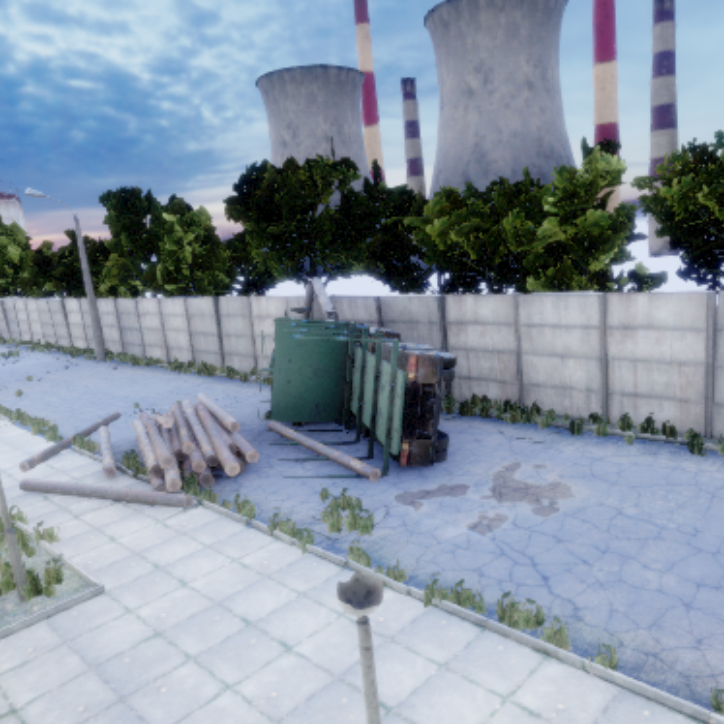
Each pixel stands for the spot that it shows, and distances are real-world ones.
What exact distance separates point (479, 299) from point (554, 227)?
336 cm

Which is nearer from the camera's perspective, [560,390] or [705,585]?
[705,585]

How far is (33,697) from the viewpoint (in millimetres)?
8557

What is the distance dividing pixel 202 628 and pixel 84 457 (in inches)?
450

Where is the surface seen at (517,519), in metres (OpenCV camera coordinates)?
(3.13, 3.13, 12.09)

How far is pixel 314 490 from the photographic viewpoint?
48.4 feet

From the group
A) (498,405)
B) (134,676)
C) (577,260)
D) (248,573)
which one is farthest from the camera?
(498,405)

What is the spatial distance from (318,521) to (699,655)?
295 inches

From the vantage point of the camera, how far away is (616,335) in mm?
16625

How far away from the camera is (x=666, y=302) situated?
50.9 feet

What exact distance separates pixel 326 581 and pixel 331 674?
94.7 inches

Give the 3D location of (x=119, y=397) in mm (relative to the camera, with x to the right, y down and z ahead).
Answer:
(-10557, 1580, 27842)

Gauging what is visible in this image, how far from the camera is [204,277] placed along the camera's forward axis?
38.4 m

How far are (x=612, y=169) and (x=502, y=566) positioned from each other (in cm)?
1306

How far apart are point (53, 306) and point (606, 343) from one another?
42541 millimetres

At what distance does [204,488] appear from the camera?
1466 centimetres

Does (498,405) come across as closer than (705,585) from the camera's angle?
No

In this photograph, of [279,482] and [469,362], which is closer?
[279,482]

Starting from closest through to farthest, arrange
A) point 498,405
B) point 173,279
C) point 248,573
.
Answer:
1. point 248,573
2. point 498,405
3. point 173,279

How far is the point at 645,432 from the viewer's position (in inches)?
623

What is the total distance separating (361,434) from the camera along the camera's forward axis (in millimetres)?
18671

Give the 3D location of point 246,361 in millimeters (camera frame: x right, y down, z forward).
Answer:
(-5454, -40, 30288)

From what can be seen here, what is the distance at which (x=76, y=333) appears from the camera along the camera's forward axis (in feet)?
149
